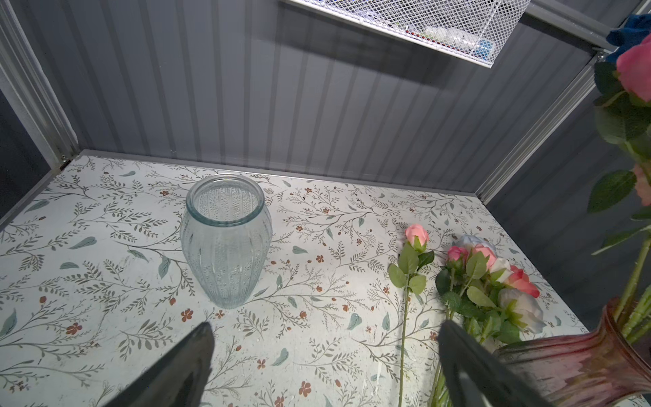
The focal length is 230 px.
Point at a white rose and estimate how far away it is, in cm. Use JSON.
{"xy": [527, 307], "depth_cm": 44.0}
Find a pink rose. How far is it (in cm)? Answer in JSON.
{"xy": [518, 282], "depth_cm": 49.0}
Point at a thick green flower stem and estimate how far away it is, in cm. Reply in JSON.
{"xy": [405, 287], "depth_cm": 45.6}
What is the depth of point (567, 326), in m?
0.505
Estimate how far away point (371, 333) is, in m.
0.387
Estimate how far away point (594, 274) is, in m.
0.557
